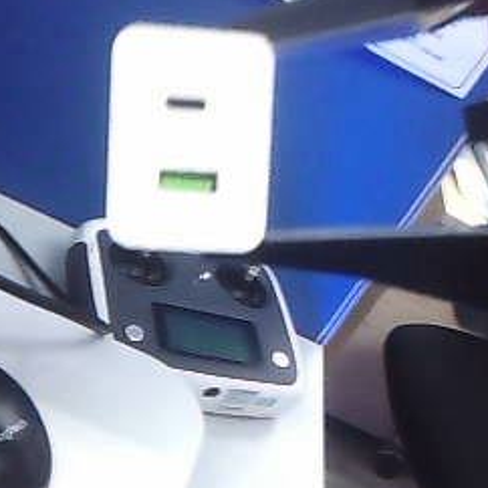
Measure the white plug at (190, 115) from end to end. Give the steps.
Physical size ≈ 4.4 cm
Opposite edges: (185, 248), (194, 29)
Size in pixels = sqrt((194 - 185)^2 + (248 - 29)^2) = 219 px
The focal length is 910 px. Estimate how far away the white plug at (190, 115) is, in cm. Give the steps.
Distance from the camera = focal length * physical size / size in pixels = 910 * 4.4 / 219 = 18.3 cm
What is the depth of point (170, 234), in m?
0.184
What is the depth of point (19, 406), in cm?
44.1
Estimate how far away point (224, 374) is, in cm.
62.0
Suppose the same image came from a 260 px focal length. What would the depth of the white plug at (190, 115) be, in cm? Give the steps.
Distance from the camera = focal length * physical size / size in pixels = 260 * 4.4 / 219 = 5.2 cm
